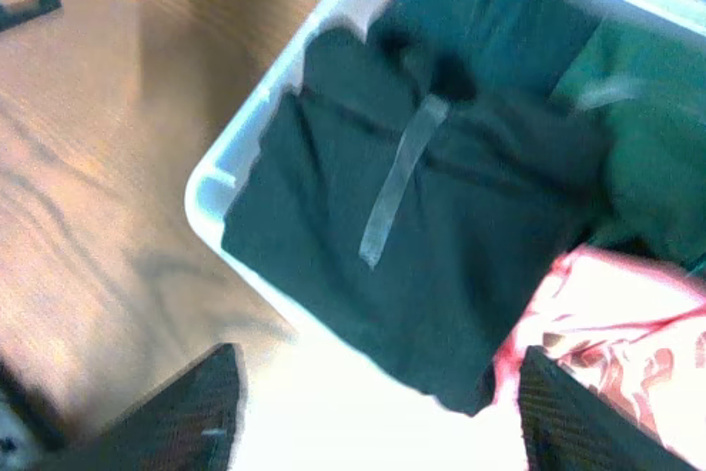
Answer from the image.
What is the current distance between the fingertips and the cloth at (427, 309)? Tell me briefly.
That's about 12.7 cm.
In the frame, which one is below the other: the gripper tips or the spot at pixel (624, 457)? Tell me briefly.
The spot at pixel (624, 457) appears below the gripper tips in the frame.
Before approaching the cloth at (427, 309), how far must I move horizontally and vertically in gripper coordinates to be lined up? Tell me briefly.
You'd move 2.2 cm to the right and 6.1 cm down.
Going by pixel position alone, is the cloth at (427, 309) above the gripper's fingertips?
Yes.
